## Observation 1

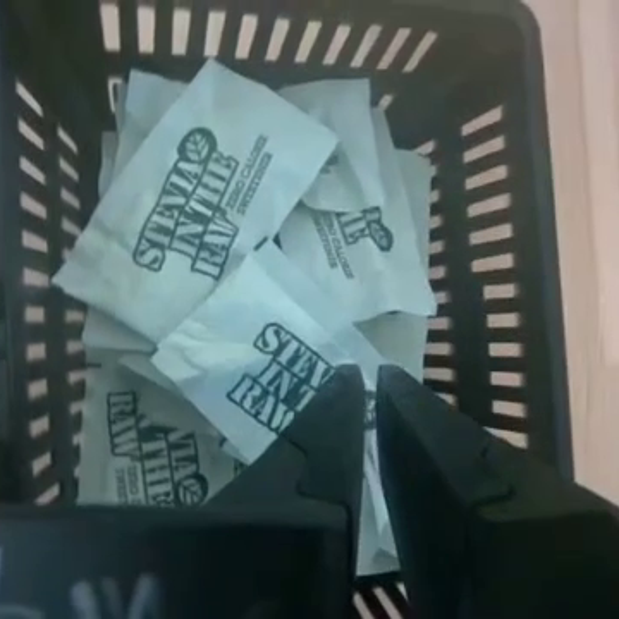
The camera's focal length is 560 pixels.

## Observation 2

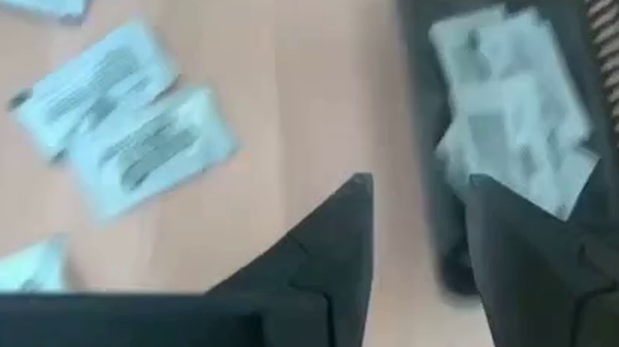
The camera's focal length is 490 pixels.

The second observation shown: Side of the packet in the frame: left.
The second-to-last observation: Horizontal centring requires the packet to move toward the right.
